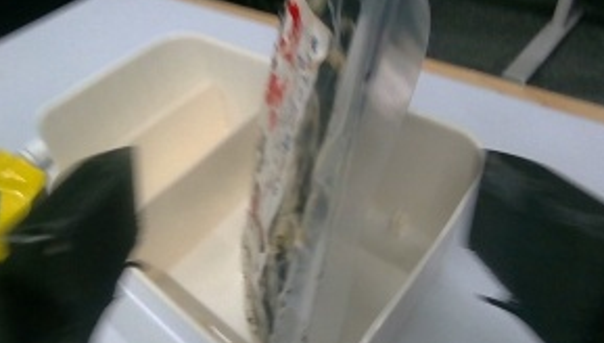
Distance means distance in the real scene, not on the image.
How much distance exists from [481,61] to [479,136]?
1.29 meters

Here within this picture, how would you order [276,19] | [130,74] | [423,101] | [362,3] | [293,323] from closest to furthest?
1. [362,3]
2. [293,323]
3. [130,74]
4. [423,101]
5. [276,19]

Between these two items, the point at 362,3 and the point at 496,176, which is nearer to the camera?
the point at 496,176

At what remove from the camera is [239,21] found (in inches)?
20.43

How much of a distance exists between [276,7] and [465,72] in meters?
1.33

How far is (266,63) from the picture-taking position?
28.5cm

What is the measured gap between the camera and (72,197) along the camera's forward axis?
2.69 inches

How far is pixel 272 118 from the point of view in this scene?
18.1 cm

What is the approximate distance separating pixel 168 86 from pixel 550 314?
0.30 m

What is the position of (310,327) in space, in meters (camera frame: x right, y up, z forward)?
(0.002, -0.055, 0.162)

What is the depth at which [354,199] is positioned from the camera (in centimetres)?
13.7

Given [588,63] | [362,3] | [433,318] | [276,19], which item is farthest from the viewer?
[588,63]

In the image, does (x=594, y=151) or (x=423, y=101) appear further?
(x=423, y=101)

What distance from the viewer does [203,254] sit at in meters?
0.29

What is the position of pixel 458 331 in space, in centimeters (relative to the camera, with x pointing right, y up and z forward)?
(8.2, -8.5, 25.3)

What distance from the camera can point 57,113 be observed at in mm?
273

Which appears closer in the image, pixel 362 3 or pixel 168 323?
pixel 362 3

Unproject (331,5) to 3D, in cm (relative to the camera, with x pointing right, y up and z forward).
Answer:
(0.8, 4.7, 12.9)

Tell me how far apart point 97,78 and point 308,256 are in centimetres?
21.8

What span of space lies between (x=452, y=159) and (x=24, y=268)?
212mm

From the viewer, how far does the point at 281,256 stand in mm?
162

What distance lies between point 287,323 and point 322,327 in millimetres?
13

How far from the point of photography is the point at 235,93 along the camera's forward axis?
32.0cm
